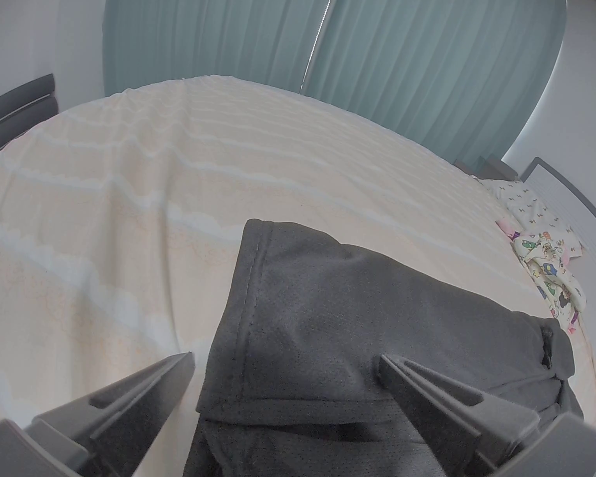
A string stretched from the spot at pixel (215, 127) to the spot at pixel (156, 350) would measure 11.0 in.
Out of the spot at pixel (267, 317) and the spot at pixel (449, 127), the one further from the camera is the spot at pixel (449, 127).
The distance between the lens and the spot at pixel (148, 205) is 4.6 in.
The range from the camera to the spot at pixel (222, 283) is 3.8 in.
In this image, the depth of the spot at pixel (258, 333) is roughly 3.0 in.
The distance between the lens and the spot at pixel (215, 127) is 9.9 in.
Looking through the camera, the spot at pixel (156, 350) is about 2.6 in away.
